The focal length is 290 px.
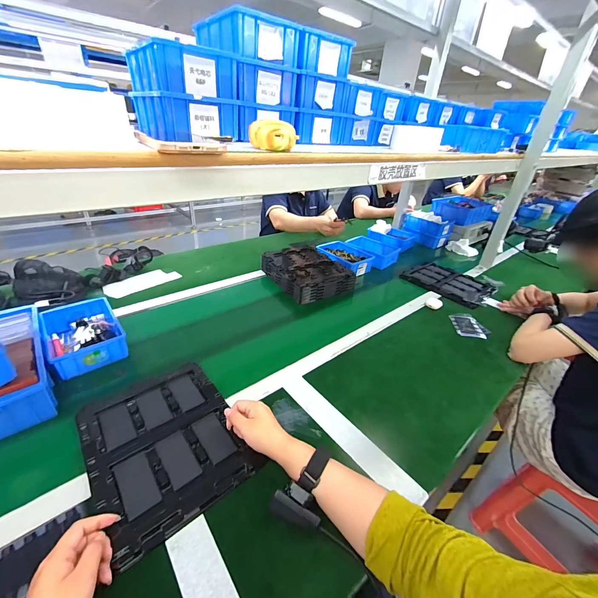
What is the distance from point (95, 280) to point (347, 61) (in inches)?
34.88

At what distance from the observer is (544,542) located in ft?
3.362

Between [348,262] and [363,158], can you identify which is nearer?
[363,158]

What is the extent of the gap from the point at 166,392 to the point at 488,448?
1432mm

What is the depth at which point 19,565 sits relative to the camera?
1.124 ft

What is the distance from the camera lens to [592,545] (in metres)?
0.920

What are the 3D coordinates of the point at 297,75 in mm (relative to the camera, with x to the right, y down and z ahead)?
(-4, -425, 553)

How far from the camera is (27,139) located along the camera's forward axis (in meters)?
0.302

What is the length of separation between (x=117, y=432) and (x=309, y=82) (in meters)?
0.728

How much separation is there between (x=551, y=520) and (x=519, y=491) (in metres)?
0.307

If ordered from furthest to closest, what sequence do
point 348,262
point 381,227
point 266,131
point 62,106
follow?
point 381,227
point 348,262
point 266,131
point 62,106

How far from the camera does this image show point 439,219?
140.2cm

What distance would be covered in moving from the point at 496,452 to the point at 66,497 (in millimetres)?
1535

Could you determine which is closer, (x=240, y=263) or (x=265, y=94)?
(x=265, y=94)

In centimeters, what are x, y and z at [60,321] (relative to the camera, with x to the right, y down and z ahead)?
(-57.1, 5.3, 69.6)

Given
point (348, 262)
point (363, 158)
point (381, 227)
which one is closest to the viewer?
point (363, 158)

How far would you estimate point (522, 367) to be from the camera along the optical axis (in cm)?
71.2

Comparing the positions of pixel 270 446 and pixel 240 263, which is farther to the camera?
pixel 240 263

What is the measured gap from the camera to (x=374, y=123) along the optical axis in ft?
2.404

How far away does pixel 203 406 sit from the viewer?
536 mm

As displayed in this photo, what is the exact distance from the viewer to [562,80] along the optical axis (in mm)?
901

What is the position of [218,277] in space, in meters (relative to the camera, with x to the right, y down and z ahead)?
(-0.288, -0.076, 1.046)

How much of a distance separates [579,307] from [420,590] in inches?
39.07
